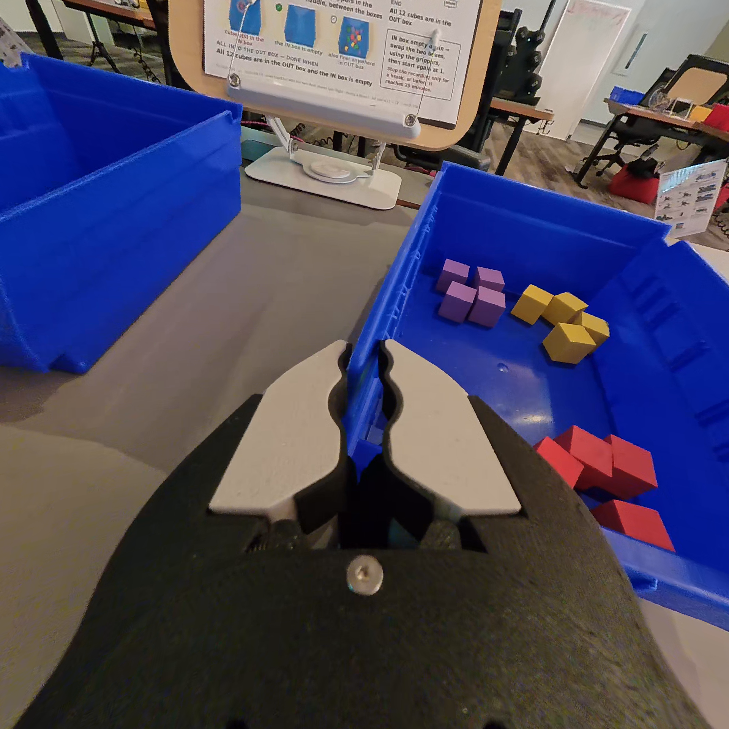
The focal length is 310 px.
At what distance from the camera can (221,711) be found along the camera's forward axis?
37 mm

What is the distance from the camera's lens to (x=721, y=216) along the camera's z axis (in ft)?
10.855

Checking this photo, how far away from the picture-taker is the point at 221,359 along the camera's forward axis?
0.223 m

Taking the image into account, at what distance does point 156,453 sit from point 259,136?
2.024 ft

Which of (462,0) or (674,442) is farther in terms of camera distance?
(462,0)

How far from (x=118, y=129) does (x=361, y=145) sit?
7.740 ft

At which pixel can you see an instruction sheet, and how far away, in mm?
(335,51), 331 mm

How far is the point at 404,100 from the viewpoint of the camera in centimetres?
34.5

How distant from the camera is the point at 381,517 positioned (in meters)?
0.167

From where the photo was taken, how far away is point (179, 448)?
0.177m

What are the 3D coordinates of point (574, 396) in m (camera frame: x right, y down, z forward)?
(0.176, 0.027, 0.256)

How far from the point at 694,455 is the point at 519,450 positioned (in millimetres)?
191

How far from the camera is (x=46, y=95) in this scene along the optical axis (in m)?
0.306

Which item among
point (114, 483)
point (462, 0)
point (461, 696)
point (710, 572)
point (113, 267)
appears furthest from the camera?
point (462, 0)

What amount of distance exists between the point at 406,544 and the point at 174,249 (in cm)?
27.9

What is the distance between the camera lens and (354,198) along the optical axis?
0.443m

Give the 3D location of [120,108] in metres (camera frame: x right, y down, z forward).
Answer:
(-0.248, -0.261, 0.311)

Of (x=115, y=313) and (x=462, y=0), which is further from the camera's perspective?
(x=462, y=0)
